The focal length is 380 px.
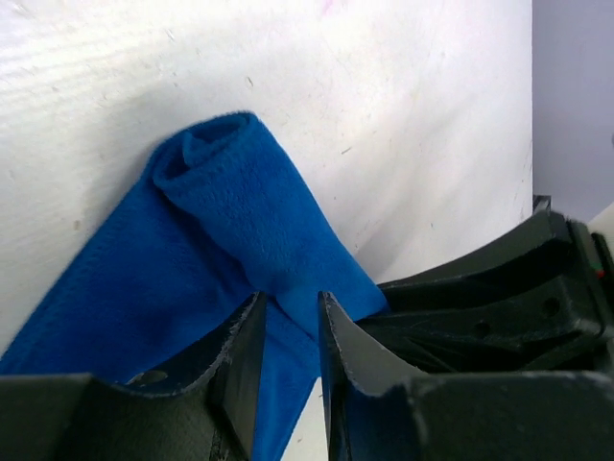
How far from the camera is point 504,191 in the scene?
18.65 inches

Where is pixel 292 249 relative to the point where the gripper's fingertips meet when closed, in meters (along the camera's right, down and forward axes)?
(-0.001, -0.017, 0.021)

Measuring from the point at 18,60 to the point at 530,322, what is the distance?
21.0cm

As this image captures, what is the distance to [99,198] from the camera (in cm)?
14.1

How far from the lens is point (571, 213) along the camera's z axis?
62.1cm

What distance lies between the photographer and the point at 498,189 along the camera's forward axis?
458 millimetres

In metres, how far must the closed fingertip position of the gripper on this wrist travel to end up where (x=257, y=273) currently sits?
0.031

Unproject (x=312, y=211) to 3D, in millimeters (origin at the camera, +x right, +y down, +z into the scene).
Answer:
(0, -10, 171)

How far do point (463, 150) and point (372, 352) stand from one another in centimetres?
33.3

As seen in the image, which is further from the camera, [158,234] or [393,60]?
[393,60]

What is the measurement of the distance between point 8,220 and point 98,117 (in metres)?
0.046

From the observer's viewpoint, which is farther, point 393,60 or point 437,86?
point 437,86

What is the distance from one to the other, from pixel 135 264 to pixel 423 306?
0.491ft

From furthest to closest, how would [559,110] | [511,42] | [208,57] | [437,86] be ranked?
[559,110], [511,42], [437,86], [208,57]

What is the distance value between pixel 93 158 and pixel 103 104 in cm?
2.1

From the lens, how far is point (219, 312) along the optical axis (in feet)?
0.591

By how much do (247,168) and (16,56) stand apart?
0.081 metres

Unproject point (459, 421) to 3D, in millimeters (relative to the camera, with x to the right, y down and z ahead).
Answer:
(12, 16, 31)

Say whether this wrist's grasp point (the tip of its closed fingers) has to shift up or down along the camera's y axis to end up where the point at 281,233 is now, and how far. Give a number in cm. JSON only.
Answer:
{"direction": "up", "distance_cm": 2.4}

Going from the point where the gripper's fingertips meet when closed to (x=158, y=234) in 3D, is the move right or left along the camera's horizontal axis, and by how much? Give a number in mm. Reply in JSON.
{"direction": "left", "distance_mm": 56}

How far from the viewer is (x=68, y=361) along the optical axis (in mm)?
137

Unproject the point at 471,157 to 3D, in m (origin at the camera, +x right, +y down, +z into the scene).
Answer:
(0.164, -0.078, 0.385)

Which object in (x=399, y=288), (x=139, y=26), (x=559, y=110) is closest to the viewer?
(x=139, y=26)

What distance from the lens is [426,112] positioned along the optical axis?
30.7 cm

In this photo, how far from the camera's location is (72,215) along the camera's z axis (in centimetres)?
13.5

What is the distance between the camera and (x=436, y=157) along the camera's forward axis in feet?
1.080
